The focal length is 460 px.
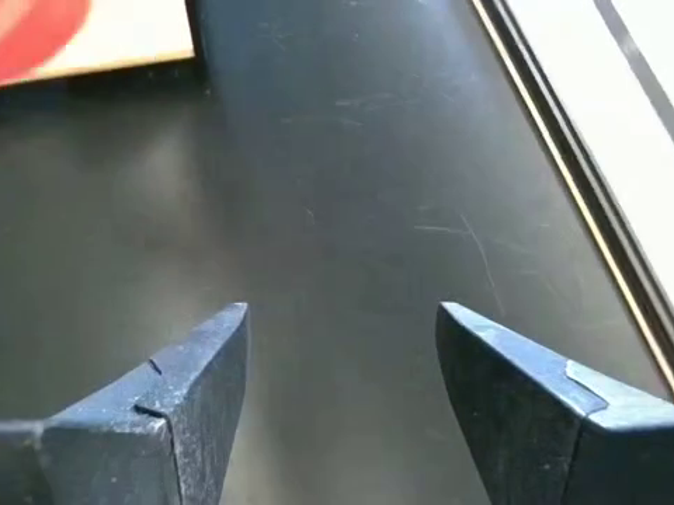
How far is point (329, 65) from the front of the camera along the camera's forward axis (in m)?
0.491

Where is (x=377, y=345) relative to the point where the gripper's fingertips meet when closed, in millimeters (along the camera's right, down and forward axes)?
(30, 63, 293)

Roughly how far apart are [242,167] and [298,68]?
0.133 meters

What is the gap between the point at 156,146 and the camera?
44.0 cm

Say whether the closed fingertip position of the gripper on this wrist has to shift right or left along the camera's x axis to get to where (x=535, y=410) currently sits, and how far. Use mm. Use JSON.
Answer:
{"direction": "right", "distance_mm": 26}

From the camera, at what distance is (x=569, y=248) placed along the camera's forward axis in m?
0.451

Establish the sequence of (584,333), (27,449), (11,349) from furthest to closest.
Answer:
1. (584,333)
2. (11,349)
3. (27,449)

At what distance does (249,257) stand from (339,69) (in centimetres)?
23.0

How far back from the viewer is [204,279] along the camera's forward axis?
40.4cm

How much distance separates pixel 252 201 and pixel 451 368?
1.176 feet

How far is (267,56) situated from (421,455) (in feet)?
1.375

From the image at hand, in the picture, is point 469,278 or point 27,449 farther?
point 469,278

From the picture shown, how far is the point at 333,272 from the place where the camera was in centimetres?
41.9

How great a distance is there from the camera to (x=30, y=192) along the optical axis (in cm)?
41.3

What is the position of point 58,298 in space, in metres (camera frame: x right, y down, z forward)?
(-0.245, 0.040, 0.386)

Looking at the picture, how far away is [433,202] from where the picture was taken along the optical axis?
45.1cm

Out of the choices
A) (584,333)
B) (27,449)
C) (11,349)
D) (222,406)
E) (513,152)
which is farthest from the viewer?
(513,152)

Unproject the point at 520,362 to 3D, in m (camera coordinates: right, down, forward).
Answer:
(0.030, 0.018, 0.076)

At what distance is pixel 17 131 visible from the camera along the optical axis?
1.413 feet

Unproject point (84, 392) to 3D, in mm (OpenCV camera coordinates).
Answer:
(-209, 116, 365)

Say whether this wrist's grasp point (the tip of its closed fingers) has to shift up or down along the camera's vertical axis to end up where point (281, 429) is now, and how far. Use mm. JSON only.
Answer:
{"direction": "down", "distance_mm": 128}

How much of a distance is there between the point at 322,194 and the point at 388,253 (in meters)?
0.085

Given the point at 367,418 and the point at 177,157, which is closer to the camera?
the point at 367,418

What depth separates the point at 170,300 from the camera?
0.395m

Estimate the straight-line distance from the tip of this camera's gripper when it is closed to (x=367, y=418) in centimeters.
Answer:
29.9

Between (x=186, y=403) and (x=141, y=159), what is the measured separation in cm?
42.3

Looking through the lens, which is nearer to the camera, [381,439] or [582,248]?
[381,439]
